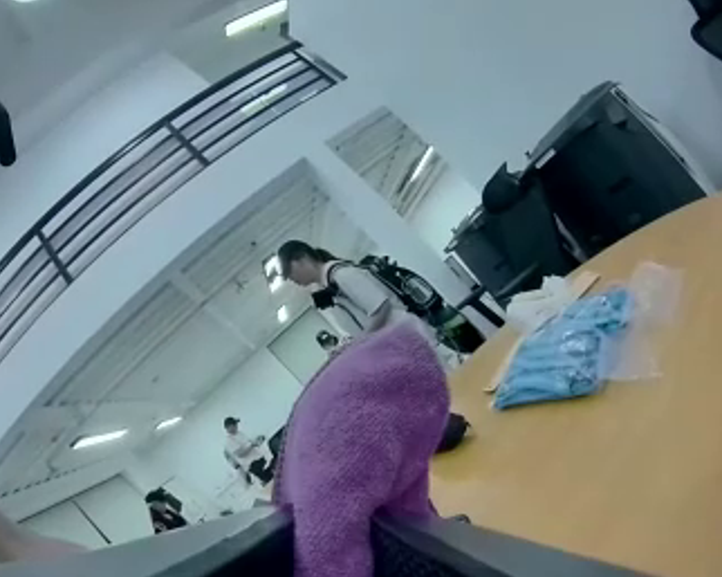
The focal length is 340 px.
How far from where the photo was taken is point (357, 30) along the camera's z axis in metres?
2.516

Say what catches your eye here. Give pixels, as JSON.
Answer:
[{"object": "purple cloth", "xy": [371, 414]}]

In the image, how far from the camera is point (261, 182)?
2.575 metres

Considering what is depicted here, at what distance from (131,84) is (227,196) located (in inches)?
81.71

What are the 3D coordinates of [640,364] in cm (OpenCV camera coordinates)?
(35.4, 8.3, 35.6)

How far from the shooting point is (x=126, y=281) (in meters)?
2.183

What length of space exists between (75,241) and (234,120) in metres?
1.772

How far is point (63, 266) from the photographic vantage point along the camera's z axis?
7.375 feet

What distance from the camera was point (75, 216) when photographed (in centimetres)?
237.6

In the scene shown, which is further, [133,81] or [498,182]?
[133,81]

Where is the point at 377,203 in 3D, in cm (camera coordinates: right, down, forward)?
(13.6, -68.3, 271.2)

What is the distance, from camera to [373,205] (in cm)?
270.1

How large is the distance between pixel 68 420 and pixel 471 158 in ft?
15.155

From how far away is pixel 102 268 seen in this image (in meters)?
2.162

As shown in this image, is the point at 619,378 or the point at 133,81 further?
the point at 133,81

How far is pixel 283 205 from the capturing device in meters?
3.598

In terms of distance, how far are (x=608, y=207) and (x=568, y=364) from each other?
129.7 cm

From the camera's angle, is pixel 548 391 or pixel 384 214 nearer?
pixel 548 391
